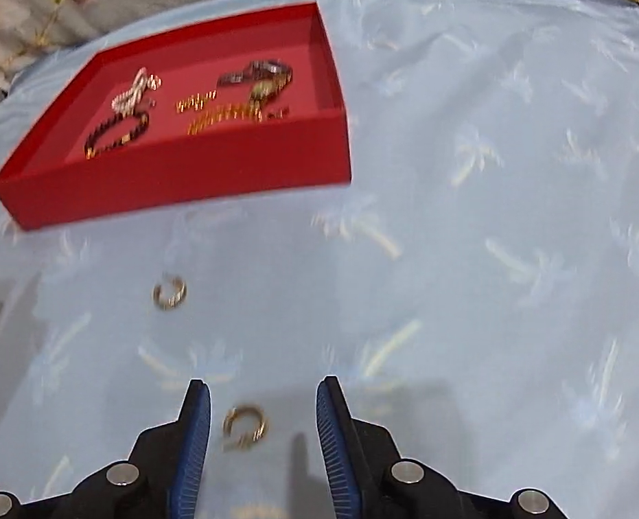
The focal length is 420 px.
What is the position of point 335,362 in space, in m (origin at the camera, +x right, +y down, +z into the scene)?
(0.007, 0.043, 0.174)

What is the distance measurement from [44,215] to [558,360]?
316 mm

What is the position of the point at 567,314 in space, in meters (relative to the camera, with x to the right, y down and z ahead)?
(0.118, 0.023, 0.175)

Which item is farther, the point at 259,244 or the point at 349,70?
the point at 349,70

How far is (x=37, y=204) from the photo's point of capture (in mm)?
240

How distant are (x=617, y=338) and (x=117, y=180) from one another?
285 mm

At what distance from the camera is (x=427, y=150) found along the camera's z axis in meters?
0.26

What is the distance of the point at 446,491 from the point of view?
71 millimetres

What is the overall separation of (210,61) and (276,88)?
131mm

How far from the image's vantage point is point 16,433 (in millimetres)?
156

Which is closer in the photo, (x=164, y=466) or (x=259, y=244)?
(x=164, y=466)

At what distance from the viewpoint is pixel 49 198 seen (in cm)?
23.8

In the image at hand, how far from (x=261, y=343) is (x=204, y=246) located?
0.239ft

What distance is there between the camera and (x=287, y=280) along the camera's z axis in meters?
0.21

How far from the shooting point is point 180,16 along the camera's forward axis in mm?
477

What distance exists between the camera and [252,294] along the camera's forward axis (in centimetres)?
20.3

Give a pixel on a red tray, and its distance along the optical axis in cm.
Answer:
[192,185], 24.1 cm
